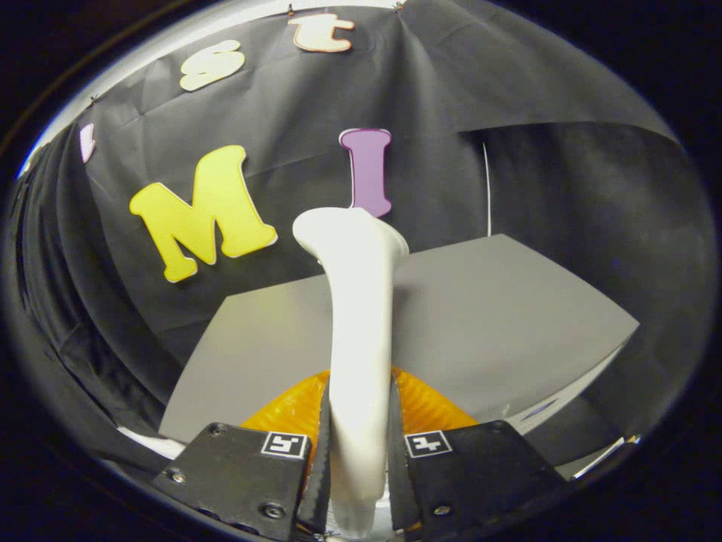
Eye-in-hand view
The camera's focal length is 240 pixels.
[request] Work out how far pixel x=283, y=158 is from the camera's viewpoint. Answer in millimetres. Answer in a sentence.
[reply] Pixel x=283, y=158 lies at roughly 507mm from the camera.
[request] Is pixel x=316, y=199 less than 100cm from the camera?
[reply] yep
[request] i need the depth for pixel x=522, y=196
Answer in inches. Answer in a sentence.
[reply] Seen from the camera, pixel x=522, y=196 lies at a depth of 18.5in.
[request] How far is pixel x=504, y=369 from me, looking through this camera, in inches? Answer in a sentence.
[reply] The camera sees pixel x=504, y=369 at a depth of 6.1in.
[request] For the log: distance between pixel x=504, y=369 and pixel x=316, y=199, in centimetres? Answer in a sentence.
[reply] The distance of pixel x=504, y=369 from pixel x=316, y=199 is about 57.0cm.
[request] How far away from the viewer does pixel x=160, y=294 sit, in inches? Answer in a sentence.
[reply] Measured from the camera, pixel x=160, y=294 is 21.1in away.
